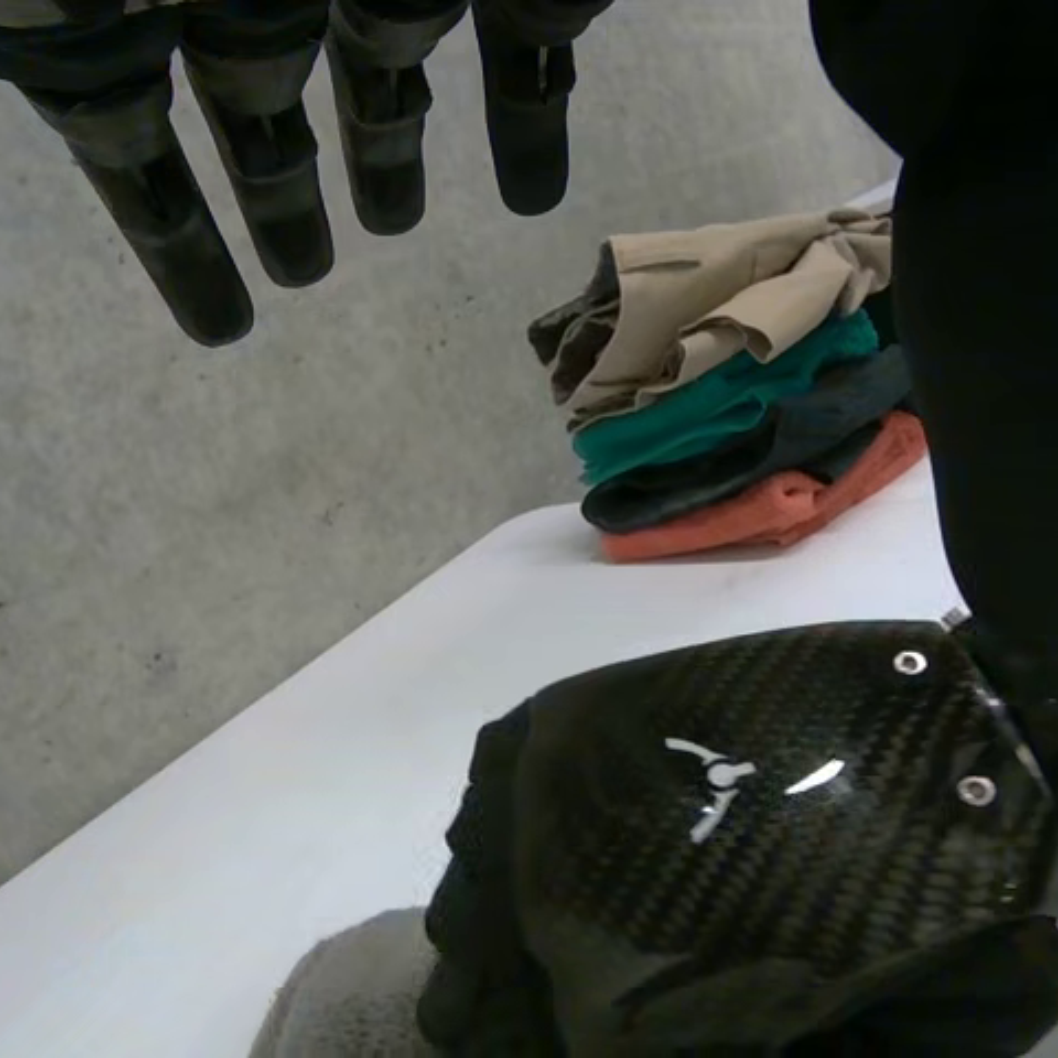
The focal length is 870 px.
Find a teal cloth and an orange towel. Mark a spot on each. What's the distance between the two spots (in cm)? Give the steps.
Teal cloth: pixel (726, 402), depth ~ 58.2 cm
Orange towel: pixel (785, 508), depth ~ 56.9 cm
Difference in the image plane ~ 8.0 cm
Depth difference = 58.2 - 56.9 = 1.3 cm
Distance = sqrt(difference in the image plane**2 + depth difference**2) = sqrt(8.0**2 + 1.3**2) = 8.1 cm
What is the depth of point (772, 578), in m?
0.568
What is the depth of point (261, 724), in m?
0.679
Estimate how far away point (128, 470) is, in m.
0.673
